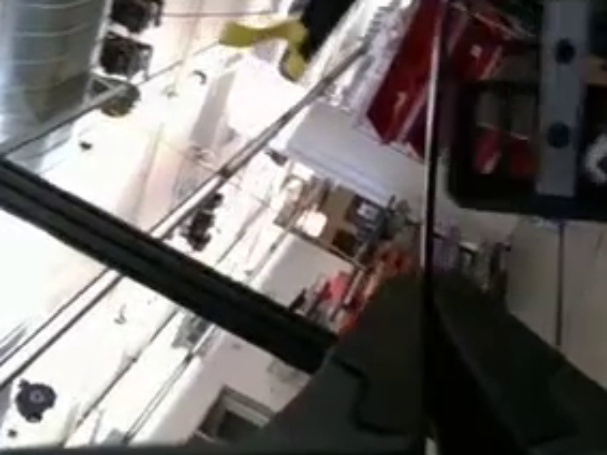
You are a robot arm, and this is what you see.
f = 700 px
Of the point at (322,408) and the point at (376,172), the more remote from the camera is the point at (376,172).
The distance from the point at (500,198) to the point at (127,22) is 3.56 metres.
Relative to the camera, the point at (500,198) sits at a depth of 0.18 metres.
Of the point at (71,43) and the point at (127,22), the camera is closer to the point at (71,43).
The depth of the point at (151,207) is 4.27 metres.
